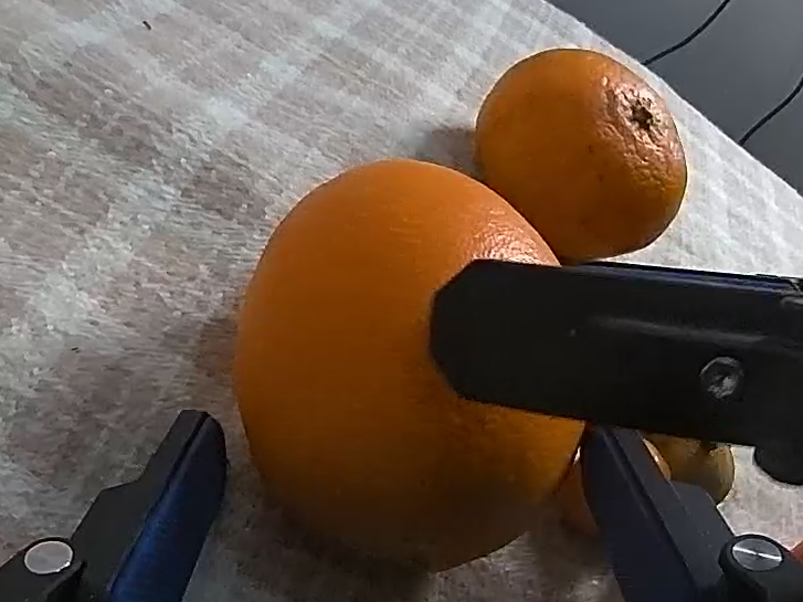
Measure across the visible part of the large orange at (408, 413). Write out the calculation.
Actual size ≈ 7.1 cm
Edges: (370, 163), (432, 567)
Size in the image = sqrt((432 - 370)^2 + (567 - 163)^2) = 409 px
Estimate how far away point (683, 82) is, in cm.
51.1
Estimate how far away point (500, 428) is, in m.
0.097
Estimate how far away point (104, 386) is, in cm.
12.0
